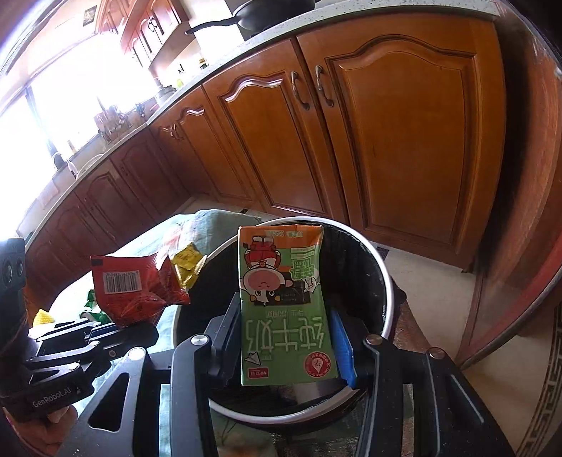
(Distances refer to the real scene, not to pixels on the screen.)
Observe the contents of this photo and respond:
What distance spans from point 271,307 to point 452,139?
1.694 feet

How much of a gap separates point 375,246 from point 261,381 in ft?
2.563

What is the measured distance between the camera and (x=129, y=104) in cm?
138.8

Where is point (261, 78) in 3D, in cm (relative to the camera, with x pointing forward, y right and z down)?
(53.5, -5.9, -44.3)

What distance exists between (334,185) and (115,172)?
1488 mm

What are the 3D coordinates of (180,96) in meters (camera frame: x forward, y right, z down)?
(0.819, -0.473, -0.628)

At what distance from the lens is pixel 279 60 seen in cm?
45.5

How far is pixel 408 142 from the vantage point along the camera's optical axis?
1.418 ft

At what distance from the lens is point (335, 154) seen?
60.3 cm

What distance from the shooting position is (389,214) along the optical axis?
2.075ft

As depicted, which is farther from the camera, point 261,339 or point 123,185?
point 123,185

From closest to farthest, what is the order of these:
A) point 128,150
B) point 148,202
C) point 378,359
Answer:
point 378,359
point 128,150
point 148,202

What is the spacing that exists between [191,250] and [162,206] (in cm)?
153.5

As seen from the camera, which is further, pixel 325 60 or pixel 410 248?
pixel 410 248

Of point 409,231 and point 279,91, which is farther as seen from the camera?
point 409,231

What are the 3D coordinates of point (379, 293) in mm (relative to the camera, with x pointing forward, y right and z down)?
(166, 84, 54)

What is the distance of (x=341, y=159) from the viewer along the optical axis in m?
0.599

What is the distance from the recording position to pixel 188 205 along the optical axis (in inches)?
63.91

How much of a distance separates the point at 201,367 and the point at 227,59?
0.767 m

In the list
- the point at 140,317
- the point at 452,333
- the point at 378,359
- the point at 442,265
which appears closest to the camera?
the point at 378,359

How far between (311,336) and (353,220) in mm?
710

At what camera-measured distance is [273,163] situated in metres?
0.803

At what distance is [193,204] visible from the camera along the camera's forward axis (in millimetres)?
1594
